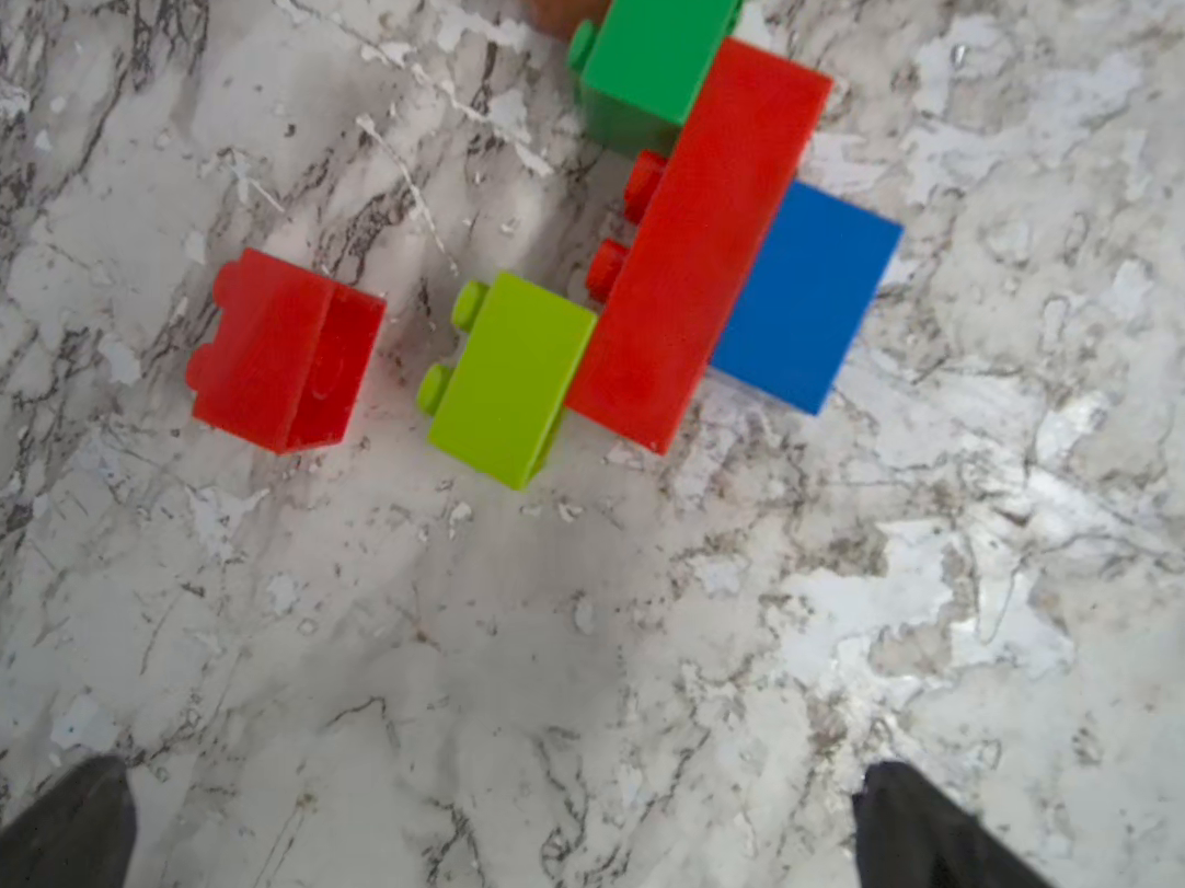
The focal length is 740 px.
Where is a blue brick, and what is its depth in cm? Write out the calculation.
Pixel: (829, 246)
Edge pixels: (751, 272), (860, 321)
Size in the image = sqrt((860 - 751)**2 + (321 - 272)**2) = 120 px
Physical size ~ 1.9 cm
Depth = focal length * physical size / size in the image = 740 * 1.9 / 120 = 11.7 cm
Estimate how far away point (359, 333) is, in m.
0.149
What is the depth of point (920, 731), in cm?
14.5
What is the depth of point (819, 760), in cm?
14.8
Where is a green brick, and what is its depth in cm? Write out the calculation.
Pixel: (493, 402)
Edge pixels: (467, 463), (539, 286)
Size in the image = sqrt((539 - 467)**2 + (463 - 286)**2) = 191 px
Physical size ~ 3.1 cm
Depth = focal length * physical size / size in the image = 740 * 3.1 / 191 = 12.0 cm
